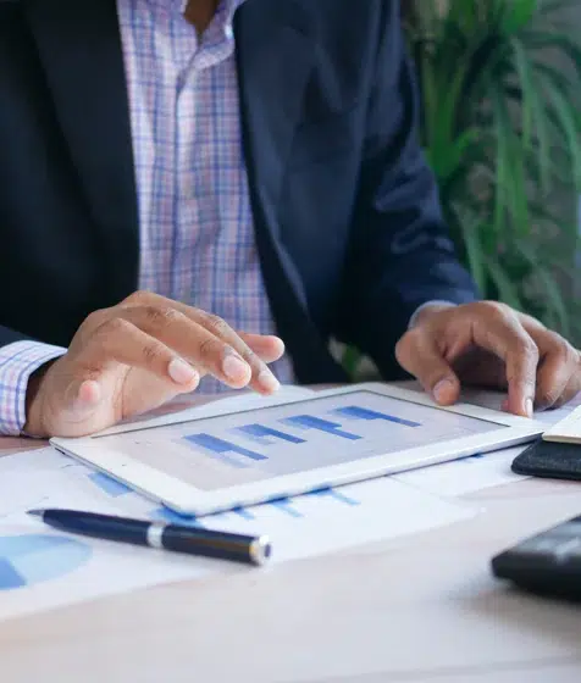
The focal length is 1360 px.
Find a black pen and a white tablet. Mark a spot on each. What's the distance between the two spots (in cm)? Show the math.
Black pen: at (160, 534), depth ~ 65.4 cm
White tablet: at (293, 445), depth ~ 79.9 cm
Gap in the image plane ~ 7.2 cm
Depth gap = 79.9 - 65.4 = 14.5 cm
Straight-line distance = sqrt(gap in the image plane**2 + depth gap**2) = sqrt(7.2**2 + 14.5**2) = 16.2 cm
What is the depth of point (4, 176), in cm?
109.0
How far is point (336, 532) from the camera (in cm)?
67.3
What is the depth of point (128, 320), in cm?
85.8
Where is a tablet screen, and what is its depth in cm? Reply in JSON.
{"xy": [291, 438], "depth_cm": 81.6}
